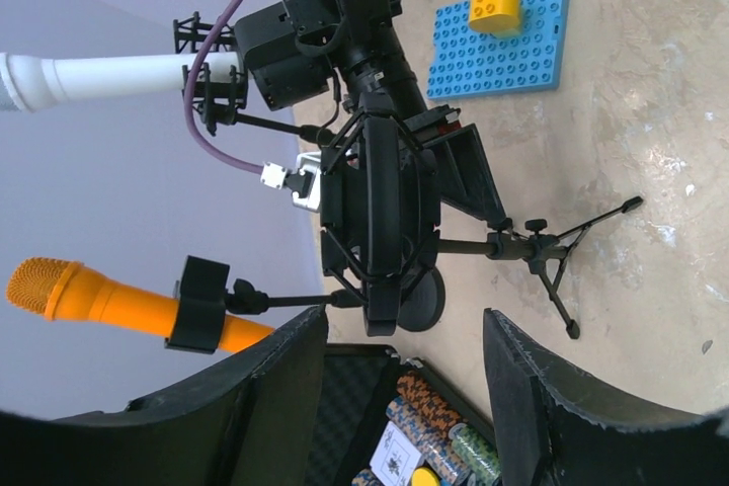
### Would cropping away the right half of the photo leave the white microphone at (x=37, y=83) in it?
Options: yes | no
yes

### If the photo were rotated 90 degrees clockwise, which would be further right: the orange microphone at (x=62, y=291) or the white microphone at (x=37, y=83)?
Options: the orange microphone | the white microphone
the white microphone

